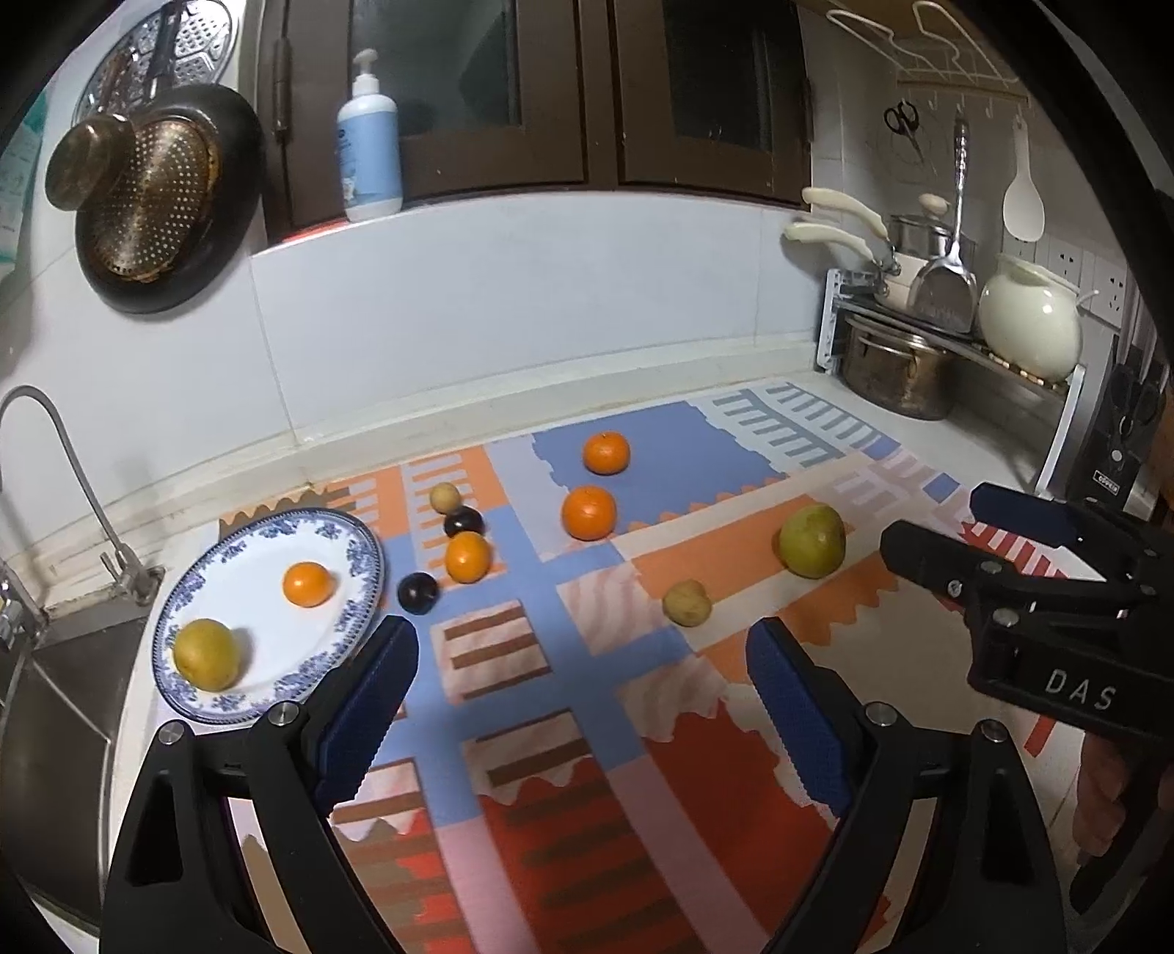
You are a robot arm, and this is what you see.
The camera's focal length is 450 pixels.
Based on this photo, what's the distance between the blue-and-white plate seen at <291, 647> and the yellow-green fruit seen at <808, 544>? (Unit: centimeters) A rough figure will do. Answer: 35 cm
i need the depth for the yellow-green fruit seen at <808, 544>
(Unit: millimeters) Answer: 263 mm
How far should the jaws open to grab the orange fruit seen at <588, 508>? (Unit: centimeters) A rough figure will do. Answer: 4 cm
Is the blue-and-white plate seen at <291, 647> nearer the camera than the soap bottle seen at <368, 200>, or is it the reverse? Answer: The blue-and-white plate
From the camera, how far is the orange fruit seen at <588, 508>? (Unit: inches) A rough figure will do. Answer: 12 in
